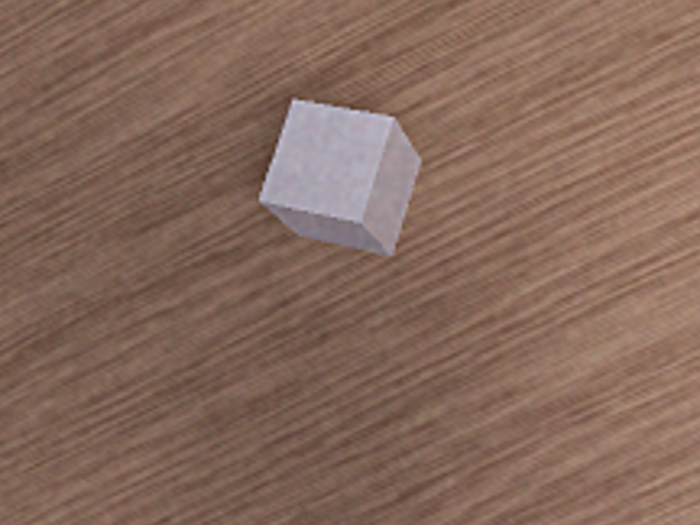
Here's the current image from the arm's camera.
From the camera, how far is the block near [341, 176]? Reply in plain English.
Its depth is about 283 mm.
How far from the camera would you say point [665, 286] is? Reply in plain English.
About 277 mm from the camera.
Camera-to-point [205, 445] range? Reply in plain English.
It's roughly 307 mm from the lens.
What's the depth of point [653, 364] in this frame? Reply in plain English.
Approximately 272 mm.
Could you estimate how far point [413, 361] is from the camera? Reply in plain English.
The camera is 294 mm from point [413, 361].
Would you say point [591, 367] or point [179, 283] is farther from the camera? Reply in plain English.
Point [179, 283].
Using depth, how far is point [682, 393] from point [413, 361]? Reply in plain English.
I get 77 mm.
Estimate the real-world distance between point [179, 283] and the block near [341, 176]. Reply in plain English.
Around 74 mm.
